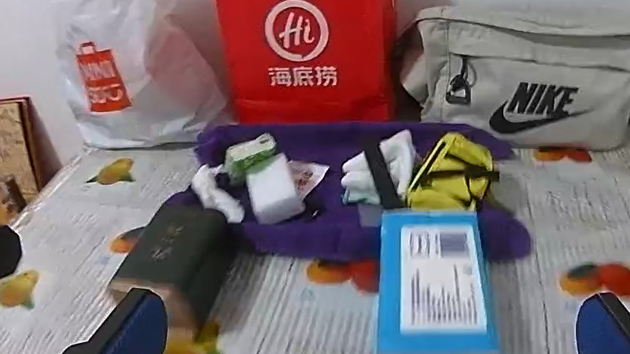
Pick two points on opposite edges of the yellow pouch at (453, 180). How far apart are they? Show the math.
Physical span ≈ 8.5 cm
Edge pixels: (420, 163), (489, 199)
Span in the image = √((489 − 420)² + (199 − 163)²) = 78 px
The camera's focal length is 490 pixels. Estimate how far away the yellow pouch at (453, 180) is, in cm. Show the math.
Depth = focal length × physical span / span in the image = 490 × 8.5 / 78 = 53.4 cm
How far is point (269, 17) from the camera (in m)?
0.614
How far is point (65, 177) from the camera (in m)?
0.629
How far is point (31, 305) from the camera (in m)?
0.415
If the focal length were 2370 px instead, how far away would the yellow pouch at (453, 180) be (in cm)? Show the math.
Depth = focal length × physical span / span in the image = 2370 × 8.5 / 78 = 258.3 cm
